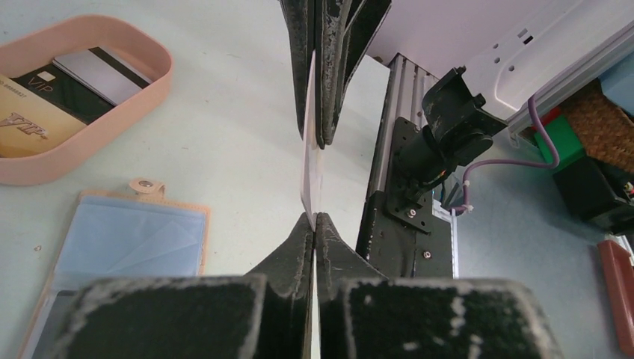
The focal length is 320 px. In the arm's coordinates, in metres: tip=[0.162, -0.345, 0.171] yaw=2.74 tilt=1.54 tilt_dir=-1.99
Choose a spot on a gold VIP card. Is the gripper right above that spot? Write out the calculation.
Gold VIP card: at (26, 127)
Spot straight below the gripper: (236, 309)
Error right in the image ≈ -0.189 m
Error up in the image ≈ 0.109 m
Image right, in the arm's axes = (cos(yaw), sin(yaw)) = (cos(2.74), sin(2.74)) = (-0.920, 0.391)
Image up, in the arm's axes = (-sin(yaw), cos(yaw)) = (-0.391, -0.920)
Move = error right × image right + error up × image up = -0.189 × (-0.920, 0.391) + 0.109 × (-0.391, -0.920) = (0.131, -0.174) m
Target = tip + move = (0.162, -0.345) + (0.131, -0.174) = (0.293, -0.519) m
Distance to move = √(0.131² + (-0.174)²) = 0.218 m
Lined up (within 0.02 m)? 0.218 ≥ 0.02, so no
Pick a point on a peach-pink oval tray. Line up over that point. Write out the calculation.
Peach-pink oval tray: at (163, 75)
Spot straight below the gripper: (236, 309)
Error right in the image ≈ -0.118 m
Error up in the image ≈ 0.216 m
Image right, in the arm's axes = (cos(yaw), sin(yaw)) = (cos(2.74), sin(2.74)) = (-0.920, 0.391)
Image up, in the arm's axes = (-sin(yaw), cos(yaw)) = (-0.391, -0.920)
Move = error right × image right + error up × image up = -0.118 × (-0.920, 0.391) + 0.216 × (-0.391, -0.920) = (0.024, -0.245) m
Target = tip + move = (0.162, -0.345) + (0.024, -0.245) = (0.186, -0.590) m
Distance to move = √(0.024² + (-0.245)²) = 0.246 m
Lined up before moving (within 0.02 m)? 0.246 ≥ 0.02, so no
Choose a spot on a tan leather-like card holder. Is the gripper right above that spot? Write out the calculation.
Tan leather-like card holder: at (128, 247)
Spot straight below the gripper: (236, 309)
Error right in the image ≈ -0.092 m
Error up in the image ≈ 0.034 m
Image right, in the arm's axes = (cos(yaw), sin(yaw)) = (cos(2.74), sin(2.74)) = (-0.920, 0.391)
Image up, in the arm's axes = (-sin(yaw), cos(yaw)) = (-0.391, -0.920)
Move = error right × image right + error up × image up = -0.092 × (-0.920, 0.391) + 0.034 × (-0.391, -0.920) = (0.071, -0.067) m
Target = tip + move = (0.162, -0.345) + (0.071, -0.067) = (0.233, -0.412) m
Distance to move = √(0.071² + (-0.067)²) = 0.098 m
Lined up (within 0.02 m)? 0.098 ≥ 0.02, so no
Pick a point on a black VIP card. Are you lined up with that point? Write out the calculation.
Black VIP card: at (52, 89)
Spot straight below the gripper: (236, 309)
Error right in the image ≈ -0.194 m
Error up in the image ≈ 0.161 m
Image right, in the arm's axes = (cos(yaw), sin(yaw)) = (cos(2.74), sin(2.74)) = (-0.920, 0.391)
Image up, in the arm's axes = (-sin(yaw), cos(yaw)) = (-0.391, -0.920)
Move = error right × image right + error up × image up = -0.194 × (-0.920, 0.391) + 0.161 × (-0.391, -0.920) = (0.116, -0.224) m
Target = tip + move = (0.162, -0.345) + (0.116, -0.224) = (0.278, -0.569) m
Distance to move = √(0.116² + (-0.224)²) = 0.252 m
Lined up (within 0.02 m)? 0.252 ≥ 0.02, so no
